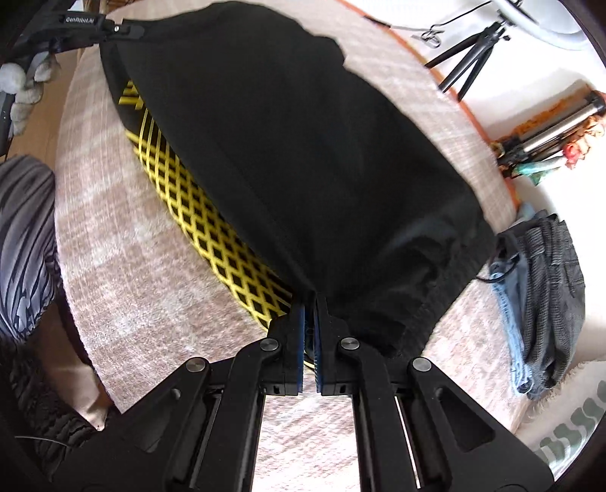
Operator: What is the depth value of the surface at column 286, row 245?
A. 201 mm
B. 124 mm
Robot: B
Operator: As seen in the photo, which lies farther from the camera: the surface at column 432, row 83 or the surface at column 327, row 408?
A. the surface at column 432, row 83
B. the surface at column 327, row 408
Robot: A
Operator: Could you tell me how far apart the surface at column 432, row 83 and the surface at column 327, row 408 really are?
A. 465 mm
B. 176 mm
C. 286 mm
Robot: A
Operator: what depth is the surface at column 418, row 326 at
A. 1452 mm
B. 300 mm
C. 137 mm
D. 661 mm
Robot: C
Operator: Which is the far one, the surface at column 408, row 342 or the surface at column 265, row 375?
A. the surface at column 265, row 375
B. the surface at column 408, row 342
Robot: B
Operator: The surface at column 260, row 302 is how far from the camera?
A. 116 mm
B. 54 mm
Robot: A
